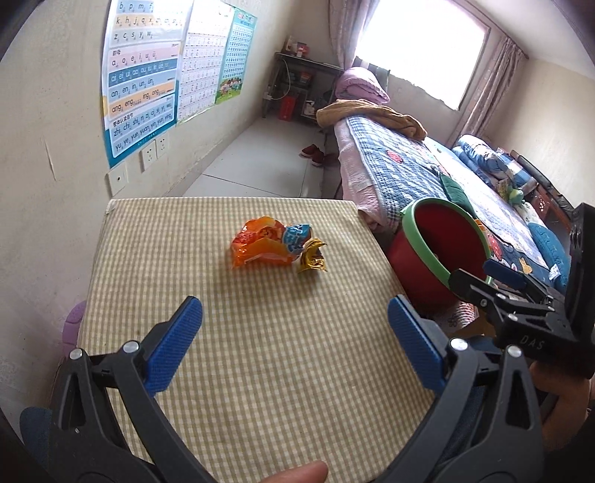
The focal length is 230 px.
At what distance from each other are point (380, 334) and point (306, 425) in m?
0.183

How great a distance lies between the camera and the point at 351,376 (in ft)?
0.870

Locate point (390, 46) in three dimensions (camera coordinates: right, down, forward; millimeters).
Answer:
(1066, -2109, 1771)

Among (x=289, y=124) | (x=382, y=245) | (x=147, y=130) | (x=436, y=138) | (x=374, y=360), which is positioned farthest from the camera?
(x=436, y=138)

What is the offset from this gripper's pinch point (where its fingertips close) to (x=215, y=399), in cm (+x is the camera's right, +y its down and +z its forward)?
(-9.3, 16.0, 7.2)

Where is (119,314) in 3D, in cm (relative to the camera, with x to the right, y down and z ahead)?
(-24.1, 11.2, 23.0)

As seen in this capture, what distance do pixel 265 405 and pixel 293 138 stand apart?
199.7 centimetres

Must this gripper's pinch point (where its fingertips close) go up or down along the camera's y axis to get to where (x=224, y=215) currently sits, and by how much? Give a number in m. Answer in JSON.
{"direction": "up", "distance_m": 0.069}

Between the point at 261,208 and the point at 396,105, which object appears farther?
the point at 396,105

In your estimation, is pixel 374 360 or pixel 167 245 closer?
pixel 374 360

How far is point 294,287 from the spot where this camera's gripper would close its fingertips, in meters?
0.224

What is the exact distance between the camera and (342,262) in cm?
41.1

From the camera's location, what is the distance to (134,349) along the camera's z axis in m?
0.060

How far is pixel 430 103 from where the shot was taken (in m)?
2.135

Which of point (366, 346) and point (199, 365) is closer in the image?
point (199, 365)

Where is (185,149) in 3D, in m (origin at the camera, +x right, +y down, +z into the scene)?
(-0.533, -0.402, 0.961)

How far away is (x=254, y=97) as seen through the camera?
1714 mm

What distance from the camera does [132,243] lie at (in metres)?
0.314

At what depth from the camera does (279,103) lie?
86.97 inches

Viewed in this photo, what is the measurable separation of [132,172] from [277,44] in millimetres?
1952

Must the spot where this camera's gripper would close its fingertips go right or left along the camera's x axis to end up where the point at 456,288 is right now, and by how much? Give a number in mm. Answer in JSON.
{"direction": "right", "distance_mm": 122}

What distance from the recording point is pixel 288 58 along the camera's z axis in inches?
75.16

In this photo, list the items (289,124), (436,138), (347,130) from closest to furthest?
(347,130) < (289,124) < (436,138)

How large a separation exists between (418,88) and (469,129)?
86.4 centimetres

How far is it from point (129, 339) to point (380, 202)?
0.563 metres

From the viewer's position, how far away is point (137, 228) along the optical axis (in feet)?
1.101

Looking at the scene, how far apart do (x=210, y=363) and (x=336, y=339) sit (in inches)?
6.95
